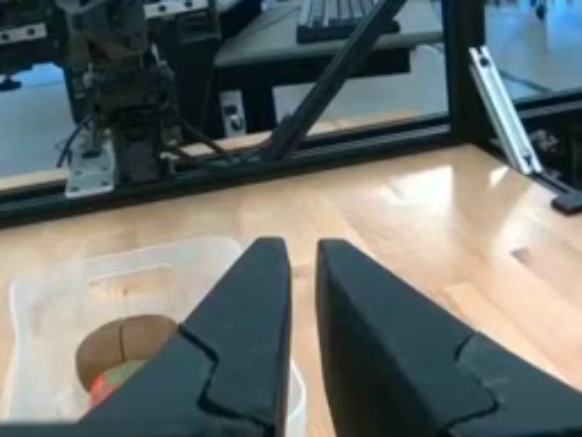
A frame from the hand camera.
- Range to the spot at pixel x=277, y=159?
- Around 78.9 cm.
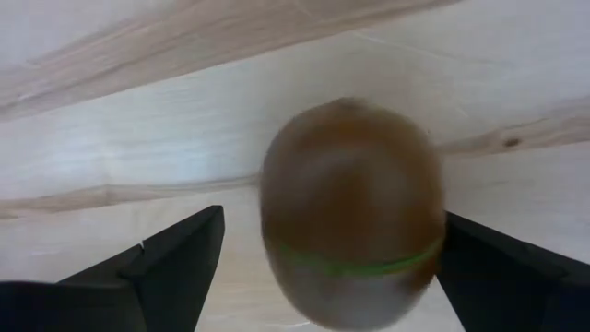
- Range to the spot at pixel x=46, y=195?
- Around 15.4 cm.
